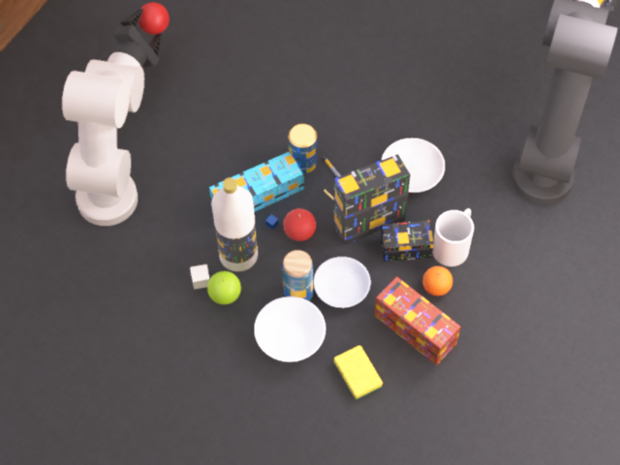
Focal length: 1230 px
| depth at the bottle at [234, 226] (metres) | 2.63 |
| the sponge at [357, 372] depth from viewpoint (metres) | 2.66 |
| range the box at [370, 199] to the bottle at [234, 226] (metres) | 0.31 |
